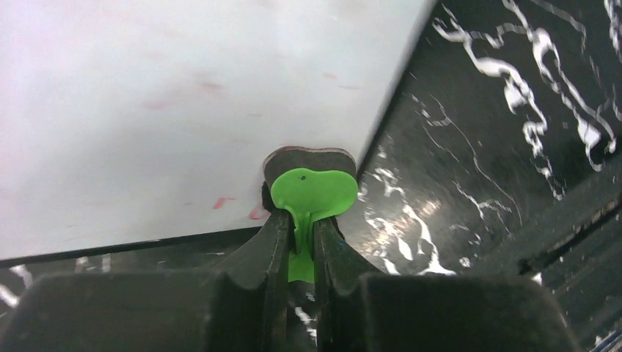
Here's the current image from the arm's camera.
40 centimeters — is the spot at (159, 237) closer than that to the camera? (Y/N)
Y
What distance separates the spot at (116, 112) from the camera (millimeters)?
97 millimeters.
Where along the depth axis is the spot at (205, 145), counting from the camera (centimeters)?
It's about 11.5 centimeters away.
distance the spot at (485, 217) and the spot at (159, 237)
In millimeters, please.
Close to 207 millimeters.
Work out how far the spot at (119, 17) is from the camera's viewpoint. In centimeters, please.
It's 7.9 centimeters away.
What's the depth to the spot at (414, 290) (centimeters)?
Close to 3.2 centimeters.
